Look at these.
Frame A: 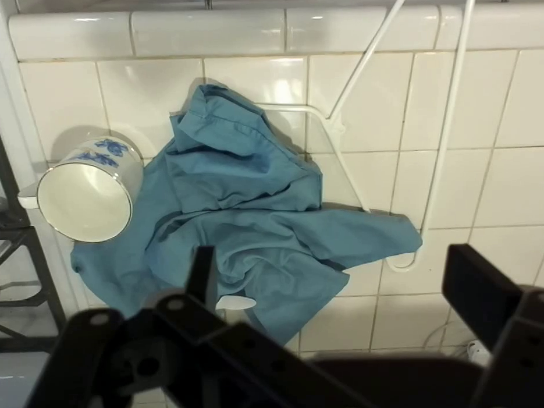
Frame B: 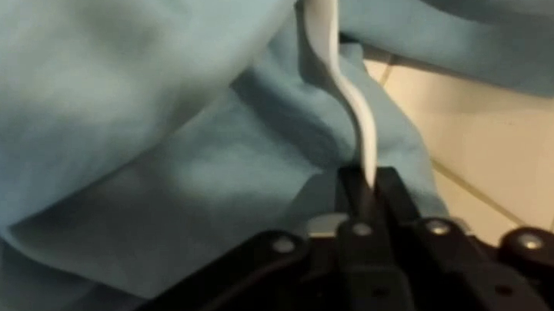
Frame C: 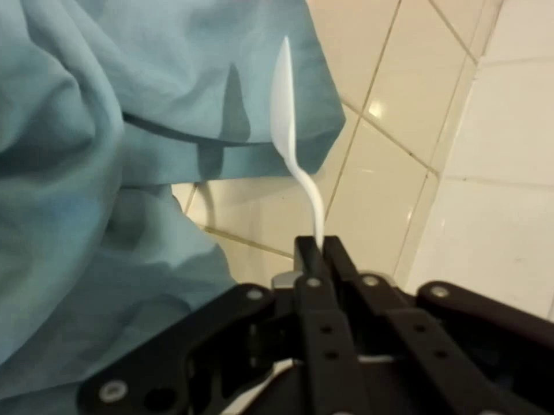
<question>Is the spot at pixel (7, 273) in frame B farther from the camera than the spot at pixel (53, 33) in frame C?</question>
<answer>yes</answer>
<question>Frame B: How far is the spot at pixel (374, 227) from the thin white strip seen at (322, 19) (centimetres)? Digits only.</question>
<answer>5.9</answer>
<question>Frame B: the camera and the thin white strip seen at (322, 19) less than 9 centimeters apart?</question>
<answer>no</answer>
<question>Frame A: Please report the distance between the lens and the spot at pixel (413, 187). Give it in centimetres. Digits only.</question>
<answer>53.5</answer>
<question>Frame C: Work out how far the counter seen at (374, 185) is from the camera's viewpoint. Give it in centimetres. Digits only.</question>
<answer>34.3</answer>
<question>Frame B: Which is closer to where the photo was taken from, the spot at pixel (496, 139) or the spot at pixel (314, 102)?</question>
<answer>spot at pixel (314, 102)</answer>
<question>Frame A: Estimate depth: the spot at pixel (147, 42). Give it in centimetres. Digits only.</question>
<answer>43.1</answer>
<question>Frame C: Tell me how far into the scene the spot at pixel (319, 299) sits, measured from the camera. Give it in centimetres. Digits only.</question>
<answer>11.8</answer>
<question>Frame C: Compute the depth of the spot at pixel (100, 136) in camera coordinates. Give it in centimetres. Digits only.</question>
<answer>12.2</answer>
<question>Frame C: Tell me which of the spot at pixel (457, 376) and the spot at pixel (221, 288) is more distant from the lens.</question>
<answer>spot at pixel (221, 288)</answer>
